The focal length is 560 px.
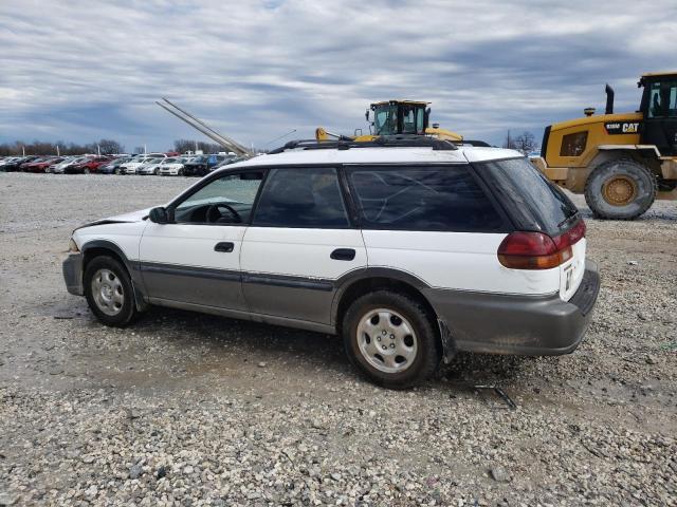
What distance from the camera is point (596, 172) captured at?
12.7m

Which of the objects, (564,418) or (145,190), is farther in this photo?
(145,190)

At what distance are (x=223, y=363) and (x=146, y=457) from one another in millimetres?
1427

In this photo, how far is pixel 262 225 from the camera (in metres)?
4.43

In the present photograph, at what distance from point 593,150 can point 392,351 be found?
11129 mm

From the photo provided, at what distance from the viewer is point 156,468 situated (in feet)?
10.2

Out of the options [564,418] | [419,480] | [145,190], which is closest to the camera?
[419,480]

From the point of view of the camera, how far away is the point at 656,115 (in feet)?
40.2

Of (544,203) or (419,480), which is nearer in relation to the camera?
(419,480)

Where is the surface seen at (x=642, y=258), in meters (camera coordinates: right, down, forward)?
(4.58, 0.07, 8.37)

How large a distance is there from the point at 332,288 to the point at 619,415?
208 cm

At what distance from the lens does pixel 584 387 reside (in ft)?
13.2

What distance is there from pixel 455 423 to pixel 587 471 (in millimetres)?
816

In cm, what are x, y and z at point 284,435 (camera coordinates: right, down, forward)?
(-34, 113, 343)

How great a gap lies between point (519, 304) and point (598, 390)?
109cm

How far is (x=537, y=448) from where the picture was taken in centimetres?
326

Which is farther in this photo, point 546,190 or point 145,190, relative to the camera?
point 145,190

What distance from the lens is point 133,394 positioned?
159 inches

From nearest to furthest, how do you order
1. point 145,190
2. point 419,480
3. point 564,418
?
1. point 419,480
2. point 564,418
3. point 145,190

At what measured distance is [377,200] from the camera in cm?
401

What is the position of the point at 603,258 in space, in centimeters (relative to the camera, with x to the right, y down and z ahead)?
(400, 7, 838)

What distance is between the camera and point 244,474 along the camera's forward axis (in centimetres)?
304

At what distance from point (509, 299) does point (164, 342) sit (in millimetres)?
3164
